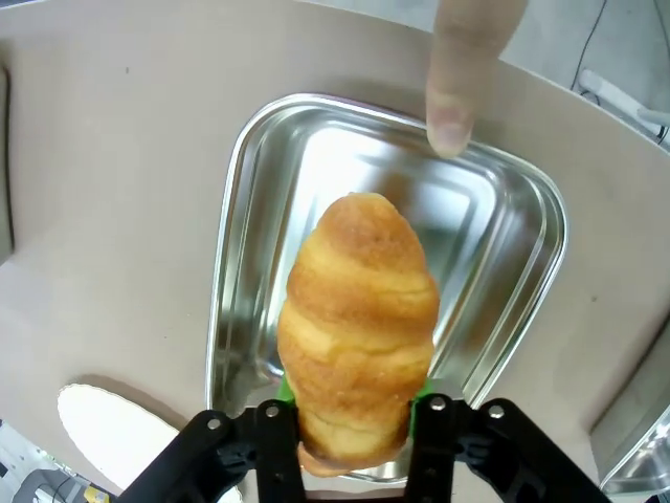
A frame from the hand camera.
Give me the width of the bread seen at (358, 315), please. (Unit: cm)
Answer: 4.6 cm
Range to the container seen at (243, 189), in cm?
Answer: 13.7 cm
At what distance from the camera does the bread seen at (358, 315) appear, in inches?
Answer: 3.8 in
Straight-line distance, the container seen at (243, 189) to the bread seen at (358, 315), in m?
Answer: 0.070 m
